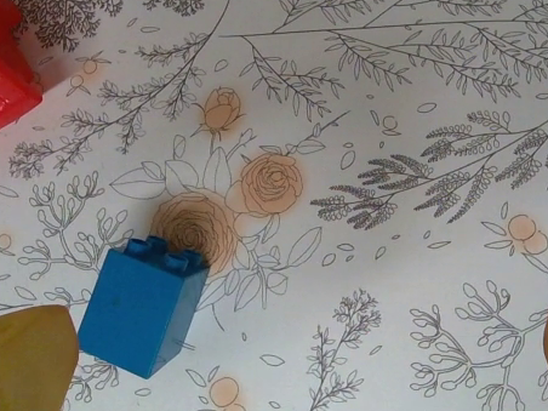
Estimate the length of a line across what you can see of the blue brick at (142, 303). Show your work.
Physical size ≈ 5.0 cm
Endpoints: (119, 368), (165, 241)
Size in the image = √((165 − 119)² + (368 − 241)²) = 135 px
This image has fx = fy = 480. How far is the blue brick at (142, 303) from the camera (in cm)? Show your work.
Depth = focal length × physical size ÷ size in the image = 480 × 5.0 ÷ 135 = 17.8 cm
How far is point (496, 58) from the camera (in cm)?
19.8
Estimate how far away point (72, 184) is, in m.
0.21
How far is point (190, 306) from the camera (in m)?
0.19
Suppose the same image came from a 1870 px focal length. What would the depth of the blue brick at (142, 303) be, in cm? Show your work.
Depth = focal length × physical size ÷ size in the image = 1870 × 5.0 ÷ 135 = 69.3 cm
